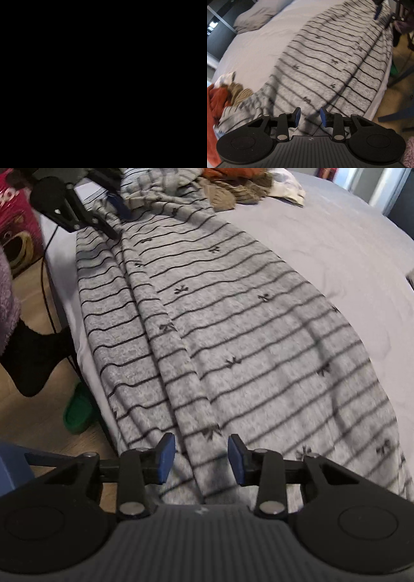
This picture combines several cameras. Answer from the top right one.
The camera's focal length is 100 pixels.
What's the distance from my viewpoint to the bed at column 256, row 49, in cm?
43.2 centimetres
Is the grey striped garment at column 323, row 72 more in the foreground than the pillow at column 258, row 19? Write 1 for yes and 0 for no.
1
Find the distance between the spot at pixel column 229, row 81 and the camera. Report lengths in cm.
39.0 centimetres
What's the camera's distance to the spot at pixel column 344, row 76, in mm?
208 millimetres
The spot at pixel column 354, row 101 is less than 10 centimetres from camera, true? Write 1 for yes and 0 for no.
0
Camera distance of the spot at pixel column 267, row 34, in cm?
45.4 centimetres
